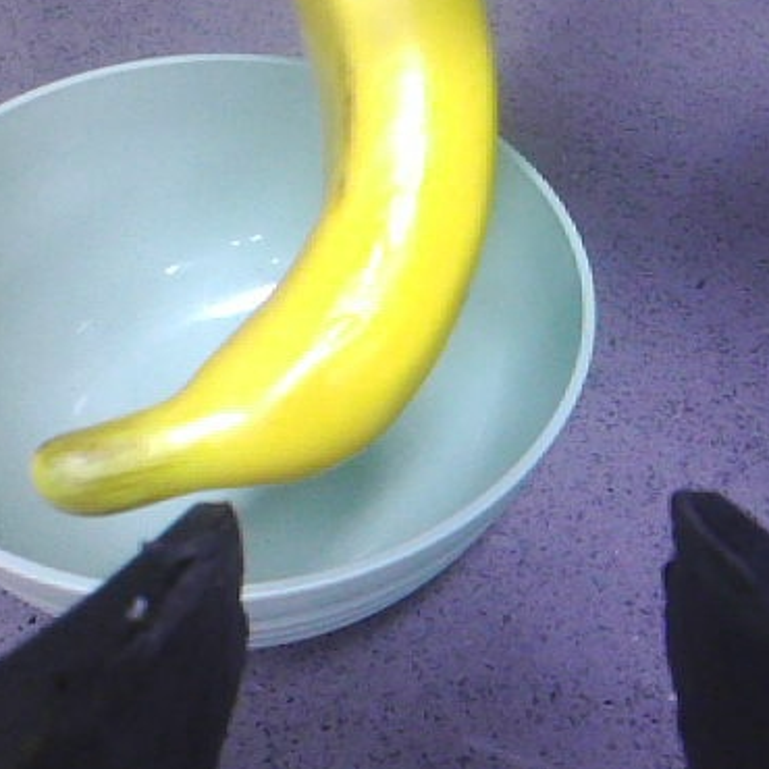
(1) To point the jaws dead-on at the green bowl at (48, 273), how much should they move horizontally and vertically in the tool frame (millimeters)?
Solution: left: 125 mm, then down: 27 mm
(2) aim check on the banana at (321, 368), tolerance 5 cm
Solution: yes
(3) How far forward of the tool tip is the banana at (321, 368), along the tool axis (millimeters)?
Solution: approx. 106 mm
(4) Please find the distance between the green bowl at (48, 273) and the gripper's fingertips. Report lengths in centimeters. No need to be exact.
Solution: approx. 25 cm
